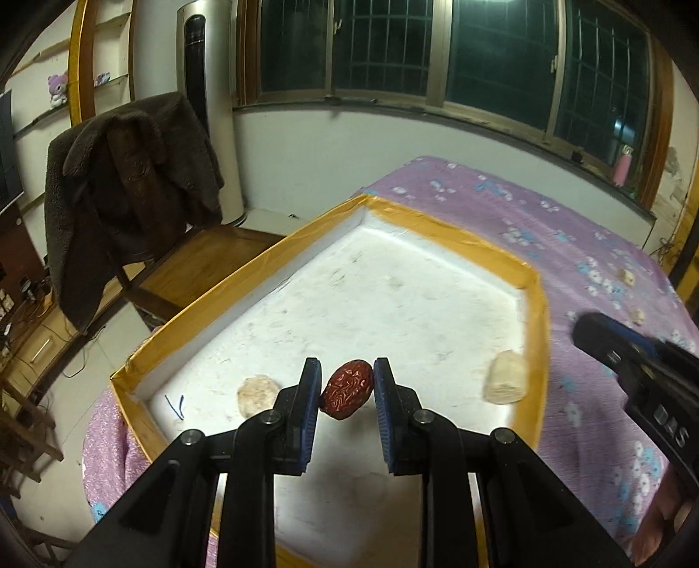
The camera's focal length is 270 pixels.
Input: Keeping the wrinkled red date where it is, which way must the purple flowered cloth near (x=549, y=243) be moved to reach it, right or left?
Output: left
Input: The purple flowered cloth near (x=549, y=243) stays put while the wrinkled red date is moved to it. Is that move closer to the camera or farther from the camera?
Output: farther
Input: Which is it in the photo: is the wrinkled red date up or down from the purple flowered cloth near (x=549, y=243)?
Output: down
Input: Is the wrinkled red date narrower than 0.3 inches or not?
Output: no
